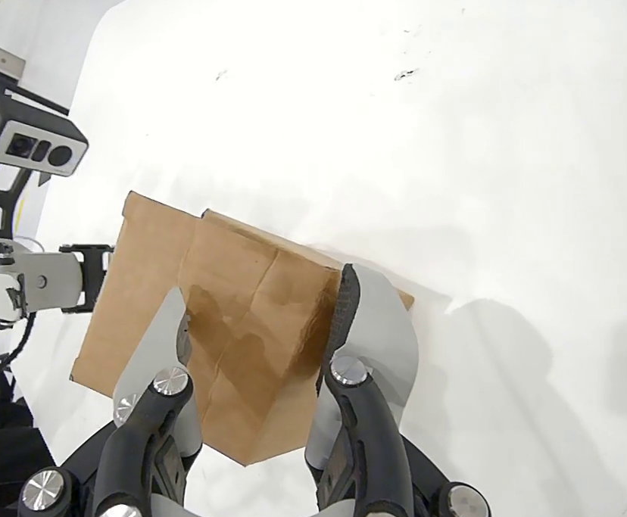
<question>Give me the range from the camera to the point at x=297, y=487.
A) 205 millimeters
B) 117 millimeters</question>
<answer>A) 205 millimeters</answer>
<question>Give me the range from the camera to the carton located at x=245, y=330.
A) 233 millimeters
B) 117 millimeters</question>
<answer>B) 117 millimeters</answer>
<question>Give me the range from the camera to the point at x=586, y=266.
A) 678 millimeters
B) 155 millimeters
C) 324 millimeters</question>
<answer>B) 155 millimeters</answer>
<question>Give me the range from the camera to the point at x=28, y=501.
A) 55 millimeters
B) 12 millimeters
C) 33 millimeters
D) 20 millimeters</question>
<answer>A) 55 millimeters</answer>
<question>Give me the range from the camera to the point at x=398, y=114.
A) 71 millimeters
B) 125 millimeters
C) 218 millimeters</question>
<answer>C) 218 millimeters</answer>
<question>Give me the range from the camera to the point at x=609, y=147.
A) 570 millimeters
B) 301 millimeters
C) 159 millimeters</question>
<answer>C) 159 millimeters</answer>
